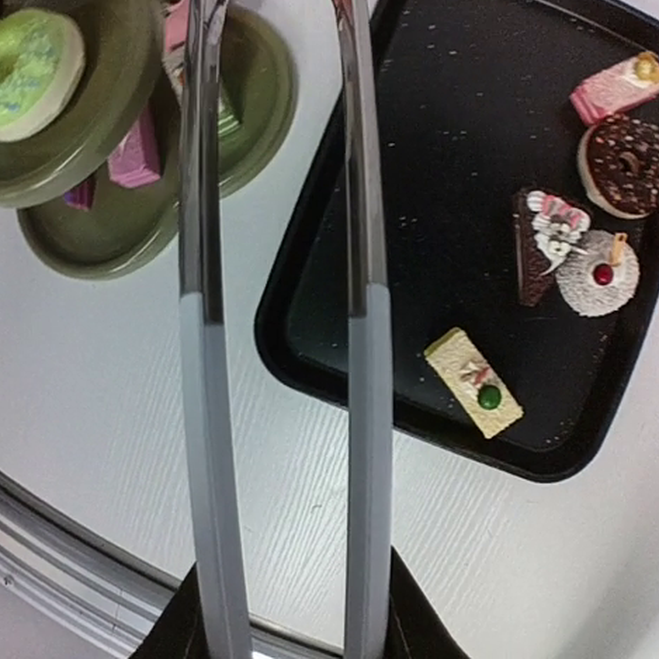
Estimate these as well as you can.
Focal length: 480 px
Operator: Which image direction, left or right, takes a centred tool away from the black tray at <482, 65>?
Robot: Left
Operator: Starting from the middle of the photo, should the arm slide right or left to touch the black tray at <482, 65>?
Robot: Right
